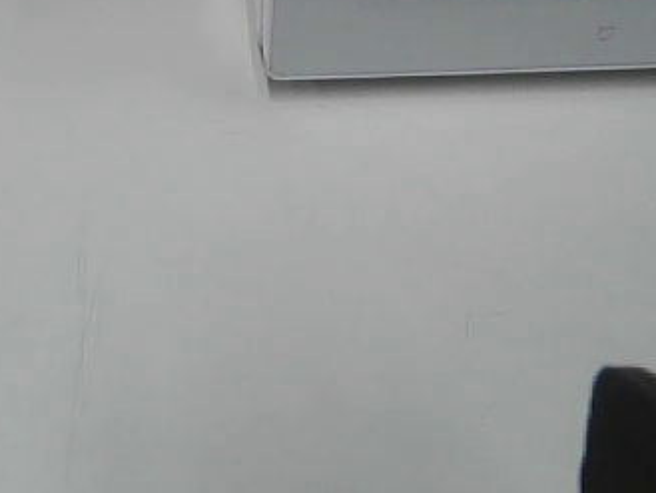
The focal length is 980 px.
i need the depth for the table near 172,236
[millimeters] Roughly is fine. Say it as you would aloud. four hundred seventy-two millimetres
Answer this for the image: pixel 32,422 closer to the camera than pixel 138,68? yes
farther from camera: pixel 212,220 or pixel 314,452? pixel 212,220
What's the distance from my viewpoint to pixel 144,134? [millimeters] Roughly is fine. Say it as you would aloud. five hundred fifteen millimetres
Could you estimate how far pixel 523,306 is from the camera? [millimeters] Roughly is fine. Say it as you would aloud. four hundred sixty millimetres
